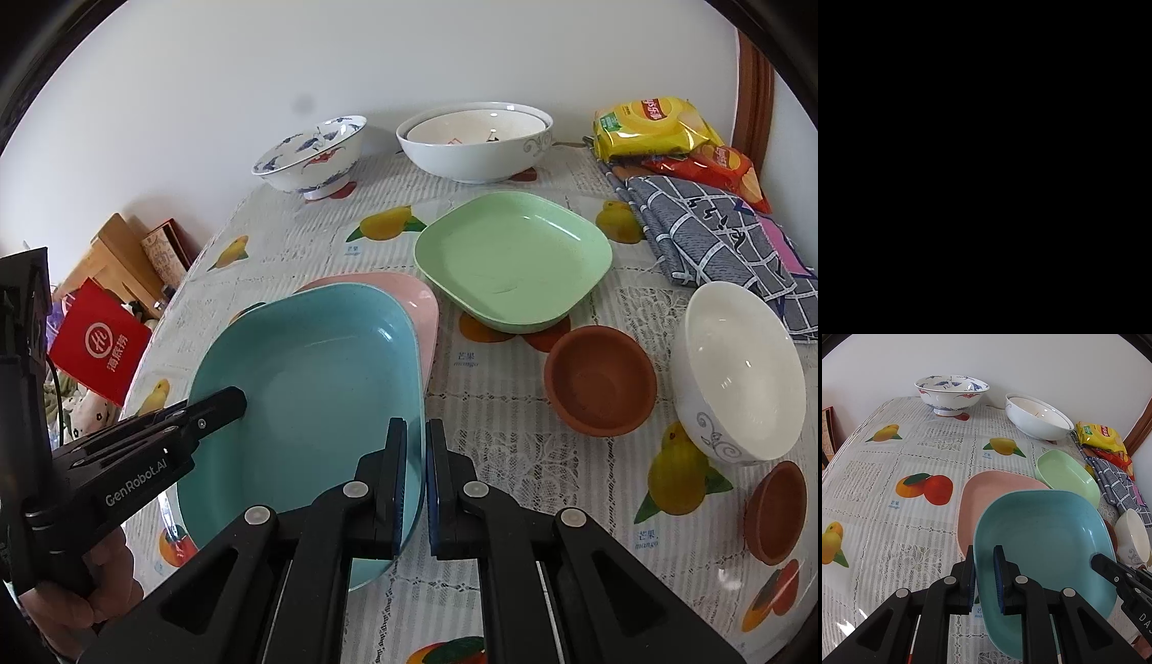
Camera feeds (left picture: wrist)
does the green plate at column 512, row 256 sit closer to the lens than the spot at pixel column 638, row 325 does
No.
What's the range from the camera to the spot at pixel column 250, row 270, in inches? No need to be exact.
The spot at pixel column 250, row 270 sits about 14 inches away.
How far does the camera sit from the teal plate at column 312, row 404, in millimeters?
160 millimeters or so.
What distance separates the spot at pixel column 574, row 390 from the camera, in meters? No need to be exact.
The depth is 0.18 meters.
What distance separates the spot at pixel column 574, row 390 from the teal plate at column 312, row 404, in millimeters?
155 millimeters
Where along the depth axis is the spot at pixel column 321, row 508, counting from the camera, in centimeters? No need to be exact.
It's roughly 7 centimeters from the lens.
